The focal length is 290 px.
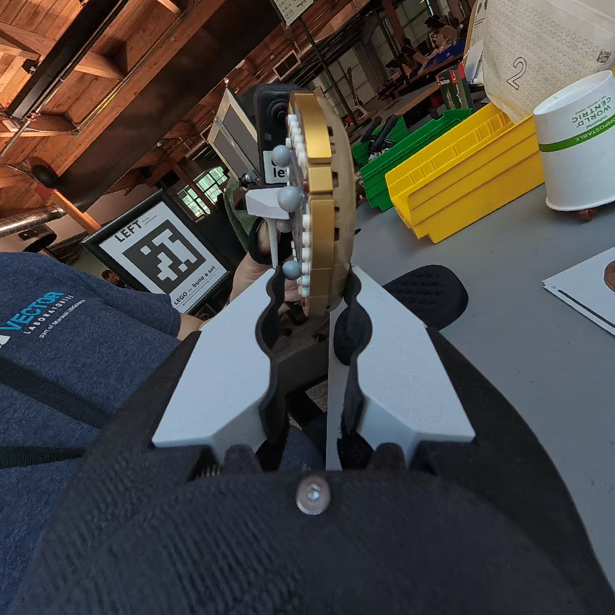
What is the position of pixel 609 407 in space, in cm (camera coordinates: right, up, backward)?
(20.0, -6.5, -18.7)

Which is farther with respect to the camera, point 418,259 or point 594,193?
point 418,259

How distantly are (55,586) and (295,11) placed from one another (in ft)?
9.060

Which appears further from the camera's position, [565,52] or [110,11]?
[110,11]

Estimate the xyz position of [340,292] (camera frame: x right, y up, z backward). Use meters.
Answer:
(0.015, 0.007, -0.127)

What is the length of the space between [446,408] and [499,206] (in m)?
0.479

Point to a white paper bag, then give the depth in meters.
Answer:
(550,28), 0.344 meters

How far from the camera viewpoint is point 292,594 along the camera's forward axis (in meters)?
0.042

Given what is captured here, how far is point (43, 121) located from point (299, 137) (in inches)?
242.50

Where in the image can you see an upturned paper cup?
(591, 148)

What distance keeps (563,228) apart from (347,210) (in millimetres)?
363

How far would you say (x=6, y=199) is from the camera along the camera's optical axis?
5.036 m

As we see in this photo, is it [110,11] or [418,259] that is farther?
[110,11]

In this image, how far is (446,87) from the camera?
0.954 meters

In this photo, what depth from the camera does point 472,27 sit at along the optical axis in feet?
3.011

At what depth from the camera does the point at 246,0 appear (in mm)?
3709

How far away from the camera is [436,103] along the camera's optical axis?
1.586 metres

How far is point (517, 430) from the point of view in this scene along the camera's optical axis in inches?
2.52

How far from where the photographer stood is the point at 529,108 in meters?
0.420

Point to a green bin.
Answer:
[396, 156]

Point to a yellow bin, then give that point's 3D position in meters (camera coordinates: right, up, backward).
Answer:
(467,174), at (0.231, 0.192, -0.398)
